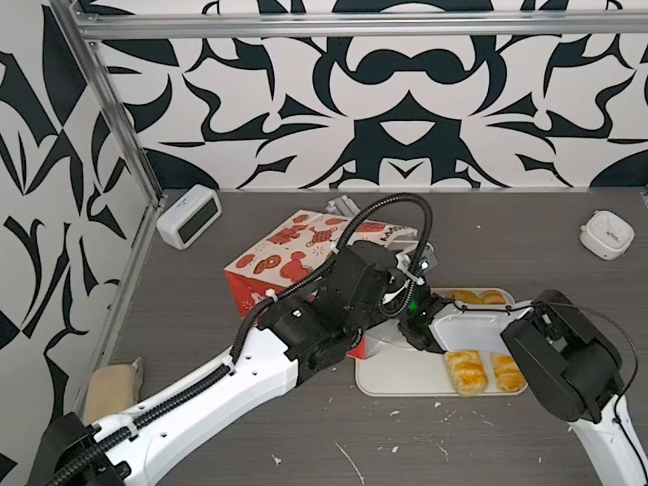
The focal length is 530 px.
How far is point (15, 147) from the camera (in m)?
0.824
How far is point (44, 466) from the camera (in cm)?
42.6
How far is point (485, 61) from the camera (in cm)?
103.6
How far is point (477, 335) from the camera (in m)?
0.693
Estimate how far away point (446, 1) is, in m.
0.952
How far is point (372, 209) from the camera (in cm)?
56.1
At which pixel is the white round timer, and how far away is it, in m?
(607, 234), 1.110 m
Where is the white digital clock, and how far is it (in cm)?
(190, 214), 108.9 cm
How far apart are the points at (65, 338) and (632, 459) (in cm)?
91.5
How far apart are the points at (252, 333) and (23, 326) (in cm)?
53.4
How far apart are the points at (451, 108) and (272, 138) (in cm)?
39.0
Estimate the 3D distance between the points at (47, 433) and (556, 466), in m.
0.720
